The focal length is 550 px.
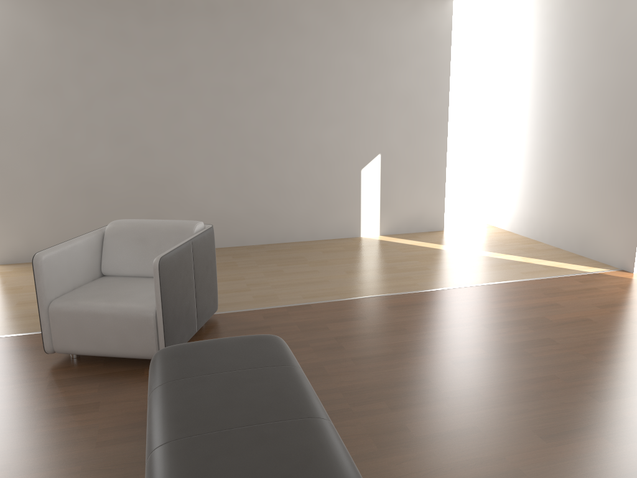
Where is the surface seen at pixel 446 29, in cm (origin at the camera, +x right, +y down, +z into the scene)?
(140, -230, 606)

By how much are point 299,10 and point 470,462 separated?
4.71m

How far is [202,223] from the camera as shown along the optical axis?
3.73 meters

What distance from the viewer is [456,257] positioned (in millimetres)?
5381

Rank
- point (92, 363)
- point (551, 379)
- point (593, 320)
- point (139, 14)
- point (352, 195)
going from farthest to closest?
point (352, 195), point (139, 14), point (593, 320), point (92, 363), point (551, 379)

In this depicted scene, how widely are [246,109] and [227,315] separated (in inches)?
100

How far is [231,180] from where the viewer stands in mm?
5772

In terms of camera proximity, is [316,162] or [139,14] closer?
[139,14]

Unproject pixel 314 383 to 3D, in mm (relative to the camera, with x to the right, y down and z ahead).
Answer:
(-22, 770, 2950)

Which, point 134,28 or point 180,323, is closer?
point 180,323

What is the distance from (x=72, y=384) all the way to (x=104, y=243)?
1.02m

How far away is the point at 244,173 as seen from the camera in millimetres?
5795

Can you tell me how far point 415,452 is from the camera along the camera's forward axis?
7.68 feet

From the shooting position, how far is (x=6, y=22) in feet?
16.1

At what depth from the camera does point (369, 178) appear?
20.3ft

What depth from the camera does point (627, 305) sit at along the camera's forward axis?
13.2 ft

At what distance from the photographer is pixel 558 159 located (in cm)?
562

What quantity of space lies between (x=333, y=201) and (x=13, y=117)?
3233 mm

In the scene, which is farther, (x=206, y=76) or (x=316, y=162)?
(x=316, y=162)

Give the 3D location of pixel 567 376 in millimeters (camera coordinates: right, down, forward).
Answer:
(1347, 745, 2983)

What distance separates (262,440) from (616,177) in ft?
14.3

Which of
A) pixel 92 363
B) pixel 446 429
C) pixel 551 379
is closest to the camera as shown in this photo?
pixel 446 429

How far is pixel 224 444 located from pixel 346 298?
251 centimetres
